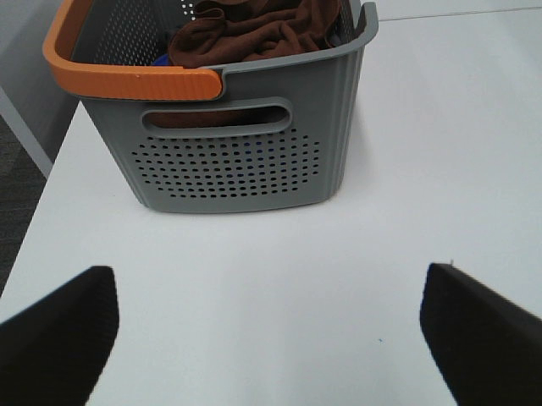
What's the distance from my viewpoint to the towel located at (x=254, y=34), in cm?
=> Maybe 45.1 centimetres.
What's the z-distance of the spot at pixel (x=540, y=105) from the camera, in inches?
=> The depth is 21.0 inches.
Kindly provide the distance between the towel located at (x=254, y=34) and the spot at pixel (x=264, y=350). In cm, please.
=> 31.7 centimetres or so.
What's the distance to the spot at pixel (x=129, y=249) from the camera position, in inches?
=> It's about 17.0 inches away.
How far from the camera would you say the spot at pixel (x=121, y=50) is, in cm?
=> I'd say 47.2 centimetres.
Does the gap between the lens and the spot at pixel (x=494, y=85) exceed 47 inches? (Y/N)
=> N
